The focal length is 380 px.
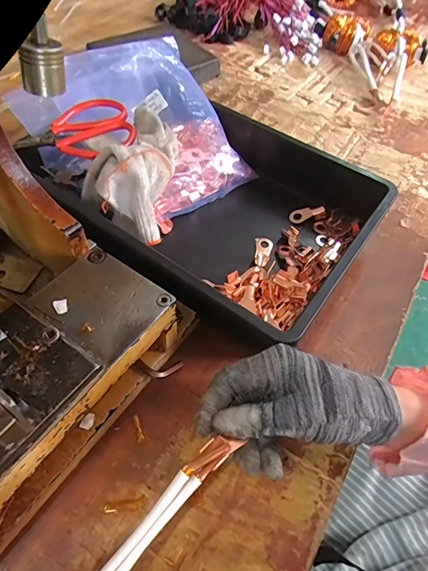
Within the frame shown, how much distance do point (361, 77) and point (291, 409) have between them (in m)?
0.632

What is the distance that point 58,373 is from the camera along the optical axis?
0.244 m

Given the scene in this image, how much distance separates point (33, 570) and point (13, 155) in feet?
0.970

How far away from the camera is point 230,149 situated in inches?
18.56

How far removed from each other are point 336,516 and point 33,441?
390mm

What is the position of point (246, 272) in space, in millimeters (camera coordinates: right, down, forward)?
(34, -13, 401)

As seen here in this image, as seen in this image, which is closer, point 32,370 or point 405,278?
point 32,370

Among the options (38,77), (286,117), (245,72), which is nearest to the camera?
(38,77)

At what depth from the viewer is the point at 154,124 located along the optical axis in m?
0.422

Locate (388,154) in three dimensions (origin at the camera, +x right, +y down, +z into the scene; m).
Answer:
(0.251, -0.188, 0.554)

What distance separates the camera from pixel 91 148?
423 millimetres

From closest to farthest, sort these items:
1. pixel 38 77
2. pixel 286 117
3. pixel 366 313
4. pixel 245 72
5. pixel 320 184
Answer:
1. pixel 38 77
2. pixel 366 313
3. pixel 320 184
4. pixel 286 117
5. pixel 245 72

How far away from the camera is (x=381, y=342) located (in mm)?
379

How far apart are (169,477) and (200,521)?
0.039 meters

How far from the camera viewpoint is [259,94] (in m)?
0.632

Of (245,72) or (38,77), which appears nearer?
(38,77)

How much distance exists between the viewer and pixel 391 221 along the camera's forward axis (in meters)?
0.476

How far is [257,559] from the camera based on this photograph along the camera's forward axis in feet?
0.893

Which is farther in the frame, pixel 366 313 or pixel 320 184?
pixel 320 184

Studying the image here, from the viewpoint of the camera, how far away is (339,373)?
26.1cm

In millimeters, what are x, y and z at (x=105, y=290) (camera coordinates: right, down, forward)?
(-84, 4, 296)

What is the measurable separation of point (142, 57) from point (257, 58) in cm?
30.1

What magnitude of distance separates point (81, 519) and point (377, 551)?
1.077 ft
